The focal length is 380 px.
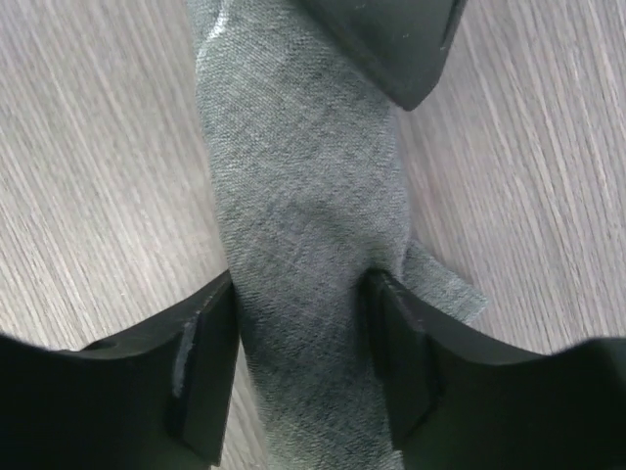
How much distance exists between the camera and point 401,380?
0.329ft

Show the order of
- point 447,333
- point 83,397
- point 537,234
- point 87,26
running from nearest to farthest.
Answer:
1. point 83,397
2. point 447,333
3. point 87,26
4. point 537,234

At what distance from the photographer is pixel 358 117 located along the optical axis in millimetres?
141

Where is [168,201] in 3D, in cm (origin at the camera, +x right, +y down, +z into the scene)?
(-5.7, -1.3, 14.9)

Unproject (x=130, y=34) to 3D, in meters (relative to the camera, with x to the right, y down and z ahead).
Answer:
(-0.068, -0.074, 0.141)

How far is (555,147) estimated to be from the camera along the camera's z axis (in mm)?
156

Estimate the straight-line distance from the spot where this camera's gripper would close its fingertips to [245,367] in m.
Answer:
0.047

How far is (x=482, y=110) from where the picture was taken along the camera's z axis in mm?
152

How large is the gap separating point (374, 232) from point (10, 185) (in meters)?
0.139

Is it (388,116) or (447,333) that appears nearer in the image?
(447,333)

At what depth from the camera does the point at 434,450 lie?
7.7cm

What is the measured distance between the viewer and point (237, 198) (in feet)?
0.450

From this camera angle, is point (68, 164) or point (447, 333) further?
point (68, 164)

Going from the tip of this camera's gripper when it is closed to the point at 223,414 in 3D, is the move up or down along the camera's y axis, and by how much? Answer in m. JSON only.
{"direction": "down", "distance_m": 0.036}

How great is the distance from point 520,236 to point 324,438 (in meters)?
0.114

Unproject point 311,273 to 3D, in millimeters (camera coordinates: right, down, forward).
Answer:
(-1, 14, 140)

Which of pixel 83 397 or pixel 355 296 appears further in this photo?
pixel 355 296

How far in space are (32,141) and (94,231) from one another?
0.131 feet

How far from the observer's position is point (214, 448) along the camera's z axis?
10.5 centimetres

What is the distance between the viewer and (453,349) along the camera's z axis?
0.072m

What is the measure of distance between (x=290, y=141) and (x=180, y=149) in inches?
1.74

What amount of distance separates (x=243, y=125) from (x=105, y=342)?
0.085 meters

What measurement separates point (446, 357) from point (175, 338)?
0.175 ft

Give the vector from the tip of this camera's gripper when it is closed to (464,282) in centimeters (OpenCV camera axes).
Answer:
(6.4, 0.2, 0.7)

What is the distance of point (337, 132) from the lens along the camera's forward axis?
0.459 feet

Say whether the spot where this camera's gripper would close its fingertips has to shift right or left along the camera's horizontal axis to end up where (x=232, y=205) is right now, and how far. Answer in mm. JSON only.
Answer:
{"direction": "left", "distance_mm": 27}

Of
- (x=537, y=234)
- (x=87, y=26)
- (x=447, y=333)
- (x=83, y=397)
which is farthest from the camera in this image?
(x=537, y=234)
